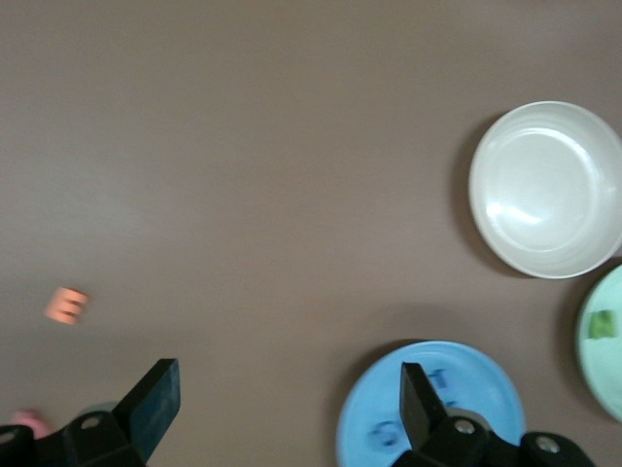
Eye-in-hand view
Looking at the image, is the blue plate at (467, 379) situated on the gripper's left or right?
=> right
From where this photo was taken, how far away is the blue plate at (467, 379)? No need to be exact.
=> 16 inches
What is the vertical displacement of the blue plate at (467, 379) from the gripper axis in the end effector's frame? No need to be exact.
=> down by 5 inches
